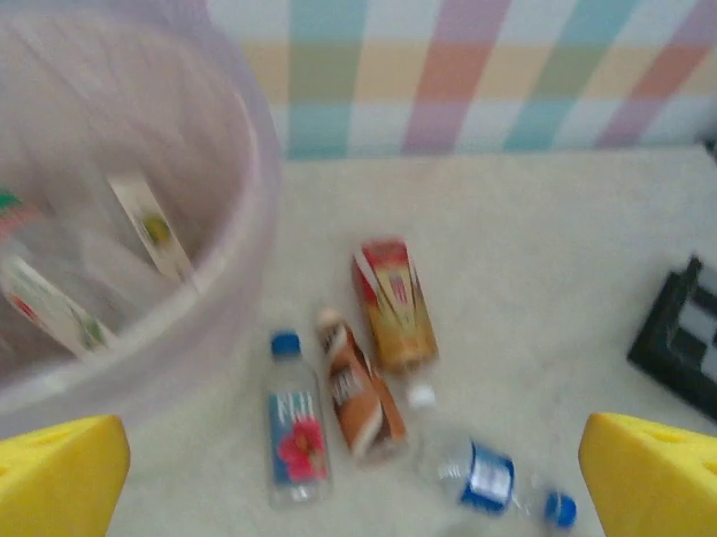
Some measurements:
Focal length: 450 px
<question>Of the two, the point at x=704, y=479 and the point at x=609, y=523, which one is farther back? Tell me briefly.</question>
<answer>The point at x=609, y=523 is further away.</answer>
<question>What's the range from the camera to the point at x=457, y=163? Tell me briefly.</question>
<answer>It's 68.9 cm away.</answer>
<question>Work out whether the point at x=379, y=222 or the point at x=284, y=22 is the more distant one. Tell me briefly.</question>
<answer>It would be the point at x=379, y=222.</answer>
